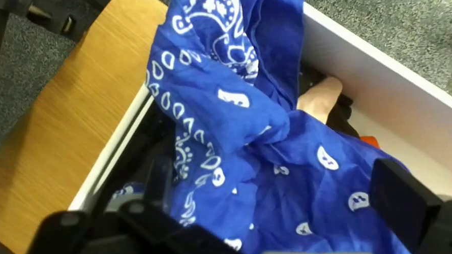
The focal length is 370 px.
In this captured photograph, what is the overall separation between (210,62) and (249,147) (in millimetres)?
79

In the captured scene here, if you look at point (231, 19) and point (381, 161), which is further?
point (231, 19)

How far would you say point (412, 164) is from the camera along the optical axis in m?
0.441

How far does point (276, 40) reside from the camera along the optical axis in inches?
10.41

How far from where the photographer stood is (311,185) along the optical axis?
0.870 feet

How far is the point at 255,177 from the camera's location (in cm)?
27.0

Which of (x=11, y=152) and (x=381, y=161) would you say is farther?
(x=11, y=152)

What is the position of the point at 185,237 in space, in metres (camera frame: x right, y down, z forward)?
(-0.010, 0.028, 0.093)

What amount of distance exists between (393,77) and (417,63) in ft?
3.159

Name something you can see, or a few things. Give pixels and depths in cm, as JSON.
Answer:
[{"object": "floor", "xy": [389, 0], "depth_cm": 108.0}, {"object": "basket", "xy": [389, 92], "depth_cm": 29.8}, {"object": "tabletop", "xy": [74, 122], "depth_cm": 38.5}, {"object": "bandana", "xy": [282, 152], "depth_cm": 25.9}]

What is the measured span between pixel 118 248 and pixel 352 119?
0.352 meters

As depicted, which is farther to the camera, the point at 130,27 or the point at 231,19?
the point at 130,27

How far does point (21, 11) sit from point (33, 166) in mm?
189

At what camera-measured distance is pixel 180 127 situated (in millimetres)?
196

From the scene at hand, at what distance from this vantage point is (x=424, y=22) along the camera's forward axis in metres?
1.094

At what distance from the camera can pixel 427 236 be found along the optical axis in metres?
0.098

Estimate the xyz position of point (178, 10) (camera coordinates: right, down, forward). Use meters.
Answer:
(-0.025, -0.061, 0.191)

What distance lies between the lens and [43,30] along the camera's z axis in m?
1.024
